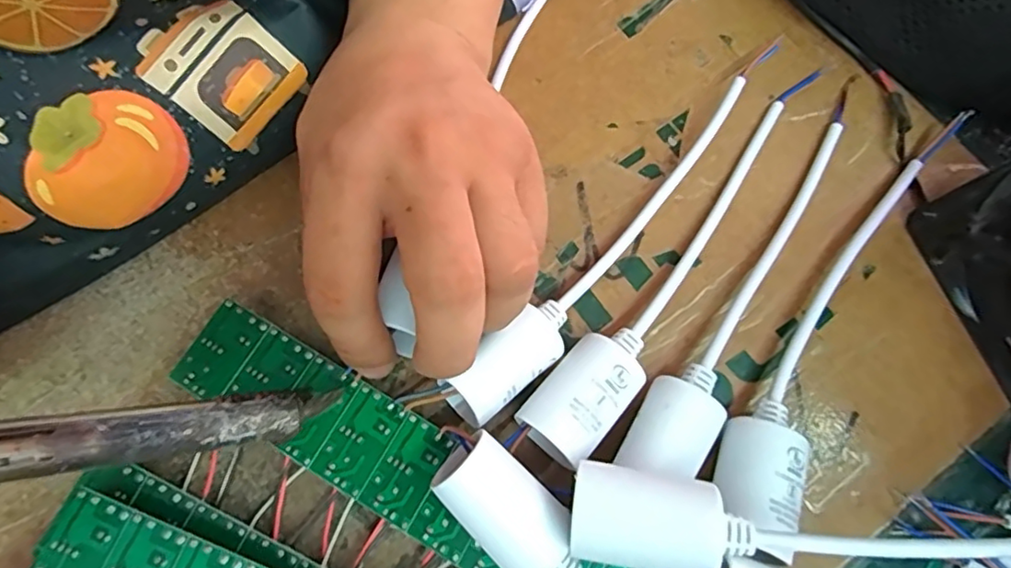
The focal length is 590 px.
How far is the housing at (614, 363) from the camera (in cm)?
23.6
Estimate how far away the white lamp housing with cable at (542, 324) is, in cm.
24.1
